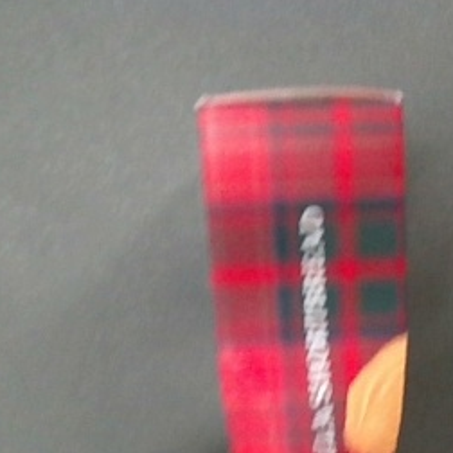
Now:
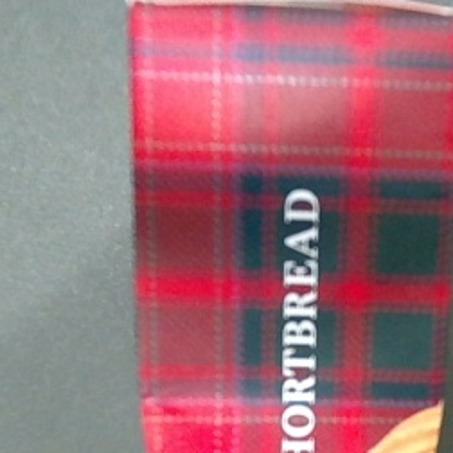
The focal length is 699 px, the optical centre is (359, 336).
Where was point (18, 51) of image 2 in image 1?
[50, 66]
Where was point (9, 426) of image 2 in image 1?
[38, 394]
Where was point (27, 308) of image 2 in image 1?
[55, 289]
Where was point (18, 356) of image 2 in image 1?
[47, 332]
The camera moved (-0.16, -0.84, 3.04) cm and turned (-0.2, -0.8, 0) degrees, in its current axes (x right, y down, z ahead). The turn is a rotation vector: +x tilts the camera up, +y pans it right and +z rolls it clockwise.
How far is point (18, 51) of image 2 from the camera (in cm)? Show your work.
Same point in image 1: (50, 66)
Lens distortion: small
With the camera's turn undone = (50, 66) rotated by (0.2, 0.8, 0) degrees = (61, 65)
Disparity in x = 61 - 18 = 43 px
Pixels from centre = 61 - 359 = -298 px
Depth = (focal length · move right - pixels from centre · move ahead) / disparity = (699 · (-0.16) - (-298) · 3.04) / 43 = (-111.84 - (-905.92)) / 43 = 794.08 / 43 = 18.5 cm
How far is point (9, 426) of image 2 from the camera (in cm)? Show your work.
Same point in image 1: (38, 394)
Lens distortion: small
With the camera's turn undone = (38, 394) rotated by (0.2, 0.8, 0) degrees = (50, 391)
Disparity in x = 50 - 9 = 41 px
Pixels from centre = 50 - 359 = -309 px
Depth = (focal length · move right - pixels from centre · move ahead) / disparity = (699 · (-0.16) - (-309) · 3.04) / 41 = (-111.84 - (-939.36)) / 41 = 827.52 / 41 = 20.2 cm
